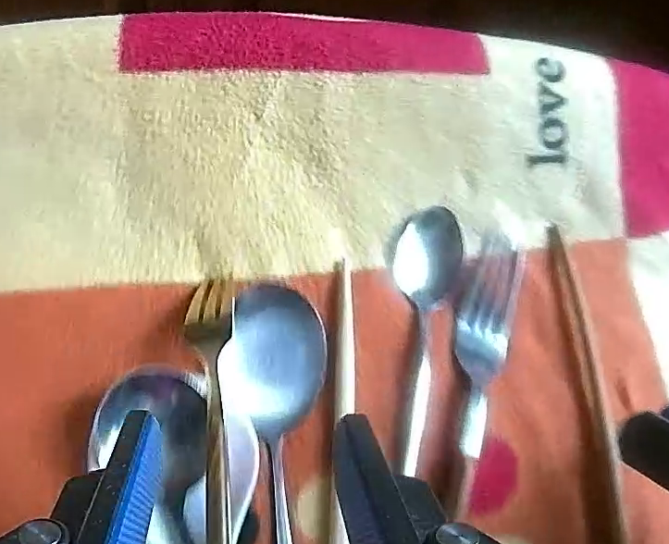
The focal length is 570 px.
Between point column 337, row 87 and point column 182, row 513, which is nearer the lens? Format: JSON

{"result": "point column 182, row 513"}

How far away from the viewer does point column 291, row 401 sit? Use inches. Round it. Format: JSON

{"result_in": 8}

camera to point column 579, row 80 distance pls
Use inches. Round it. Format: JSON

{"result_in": 10}

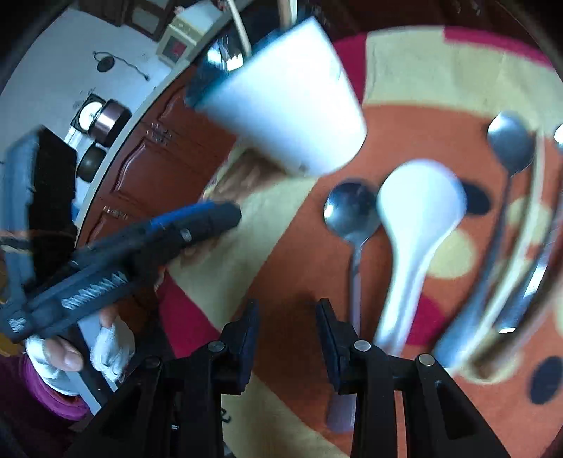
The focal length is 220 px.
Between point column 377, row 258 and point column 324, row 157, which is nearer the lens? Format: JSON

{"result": "point column 377, row 258"}

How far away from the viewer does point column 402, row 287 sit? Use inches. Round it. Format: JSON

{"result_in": 4}

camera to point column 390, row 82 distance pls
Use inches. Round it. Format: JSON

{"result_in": 6}

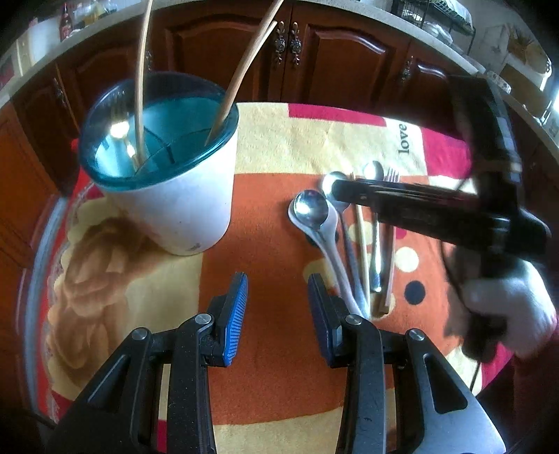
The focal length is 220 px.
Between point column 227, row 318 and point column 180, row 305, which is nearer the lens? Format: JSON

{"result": "point column 227, row 318"}

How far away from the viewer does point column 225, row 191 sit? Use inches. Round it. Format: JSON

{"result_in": 6}

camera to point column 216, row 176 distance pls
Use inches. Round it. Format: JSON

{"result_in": 5}

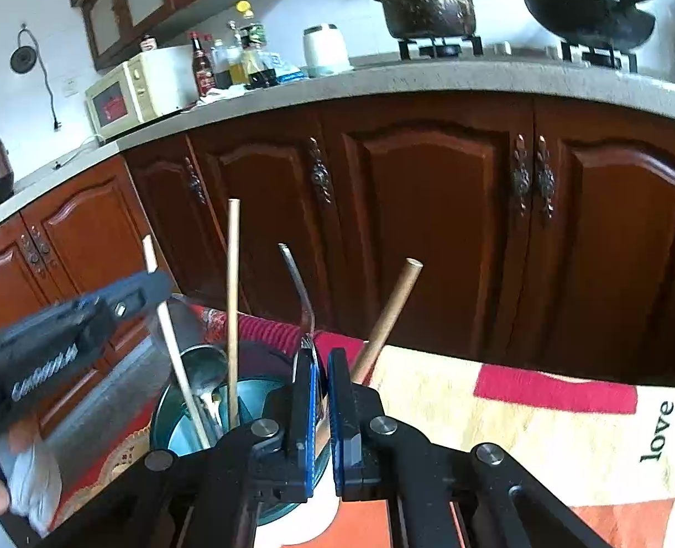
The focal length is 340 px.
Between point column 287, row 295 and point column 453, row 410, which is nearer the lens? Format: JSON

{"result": "point column 453, row 410"}

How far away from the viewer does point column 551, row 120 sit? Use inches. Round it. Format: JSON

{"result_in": 17}

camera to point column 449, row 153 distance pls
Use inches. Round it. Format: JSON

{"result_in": 22}

